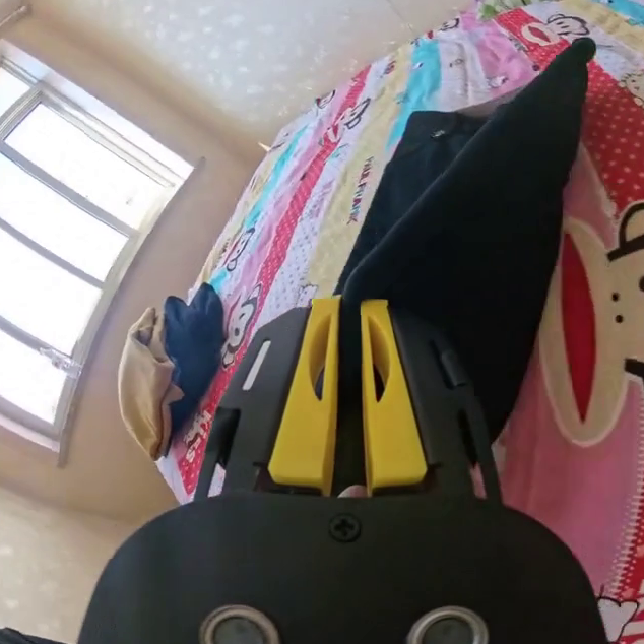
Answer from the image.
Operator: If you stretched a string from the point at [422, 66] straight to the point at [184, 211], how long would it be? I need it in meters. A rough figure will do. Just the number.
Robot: 1.49
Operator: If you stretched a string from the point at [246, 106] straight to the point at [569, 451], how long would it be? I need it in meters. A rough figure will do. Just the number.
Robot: 1.97
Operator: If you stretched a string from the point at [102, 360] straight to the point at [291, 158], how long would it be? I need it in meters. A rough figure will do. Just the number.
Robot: 1.39
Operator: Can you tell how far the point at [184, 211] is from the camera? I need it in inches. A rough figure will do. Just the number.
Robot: 61
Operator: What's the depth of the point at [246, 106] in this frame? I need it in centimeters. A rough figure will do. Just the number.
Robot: 139
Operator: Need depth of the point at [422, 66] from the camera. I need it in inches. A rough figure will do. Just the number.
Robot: 25
